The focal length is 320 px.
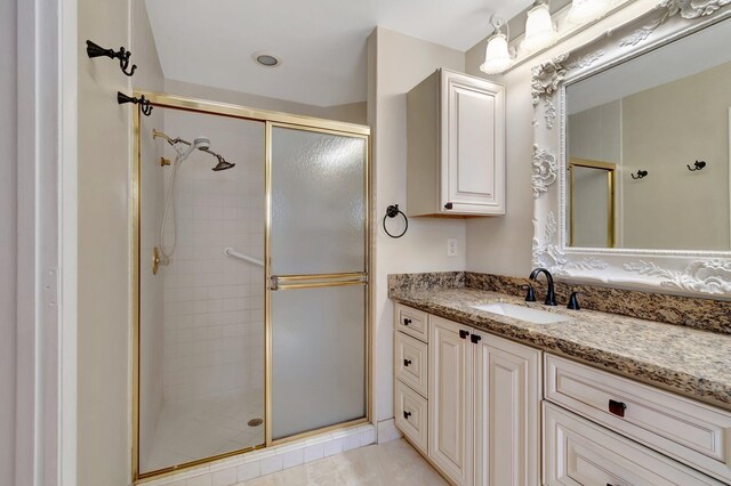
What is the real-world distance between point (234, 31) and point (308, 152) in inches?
35.2

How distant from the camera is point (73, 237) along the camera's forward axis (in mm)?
709

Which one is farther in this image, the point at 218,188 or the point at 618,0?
the point at 218,188

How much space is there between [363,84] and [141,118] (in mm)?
1675

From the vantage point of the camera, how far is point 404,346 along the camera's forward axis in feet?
5.94

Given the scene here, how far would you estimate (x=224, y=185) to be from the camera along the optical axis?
7.83 feet

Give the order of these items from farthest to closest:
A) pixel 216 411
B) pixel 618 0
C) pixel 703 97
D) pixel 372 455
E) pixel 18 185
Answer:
1. pixel 216 411
2. pixel 372 455
3. pixel 618 0
4. pixel 703 97
5. pixel 18 185

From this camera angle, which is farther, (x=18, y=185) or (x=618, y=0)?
(x=618, y=0)

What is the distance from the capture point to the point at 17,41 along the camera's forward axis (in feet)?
1.99

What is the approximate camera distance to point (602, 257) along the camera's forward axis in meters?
1.41

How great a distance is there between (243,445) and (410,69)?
7.91 ft

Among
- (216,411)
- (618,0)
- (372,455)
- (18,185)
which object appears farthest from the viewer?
(216,411)

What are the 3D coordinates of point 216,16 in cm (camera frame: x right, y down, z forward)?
(-84, -127, 178)

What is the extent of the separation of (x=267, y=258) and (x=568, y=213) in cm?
154

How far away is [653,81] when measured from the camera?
125 cm

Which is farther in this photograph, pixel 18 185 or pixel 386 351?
pixel 386 351

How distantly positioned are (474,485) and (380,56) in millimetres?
2242

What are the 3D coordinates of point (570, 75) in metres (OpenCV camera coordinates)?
(0.99, -0.81, 1.53)

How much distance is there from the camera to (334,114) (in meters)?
2.96

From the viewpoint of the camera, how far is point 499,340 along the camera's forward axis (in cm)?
120

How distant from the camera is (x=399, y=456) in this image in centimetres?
176

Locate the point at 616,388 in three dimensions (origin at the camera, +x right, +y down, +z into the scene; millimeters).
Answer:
(674, 391, 852)

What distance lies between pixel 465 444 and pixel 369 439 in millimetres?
725
